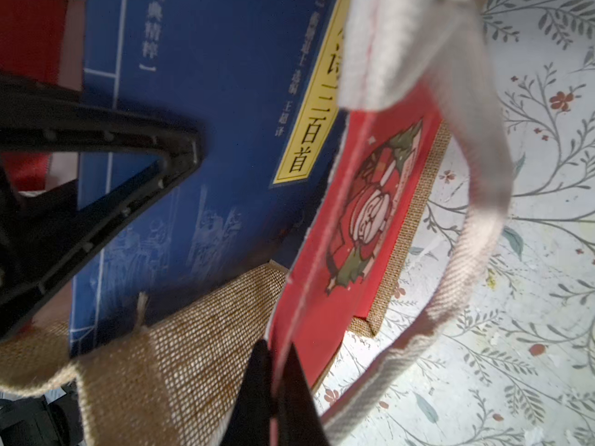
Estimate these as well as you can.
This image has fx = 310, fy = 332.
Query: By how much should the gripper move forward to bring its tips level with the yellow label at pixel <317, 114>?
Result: 96 millimeters
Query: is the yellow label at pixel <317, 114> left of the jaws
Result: no
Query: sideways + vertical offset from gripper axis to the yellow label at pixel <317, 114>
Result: right: 19 millimeters; up: 46 millimeters
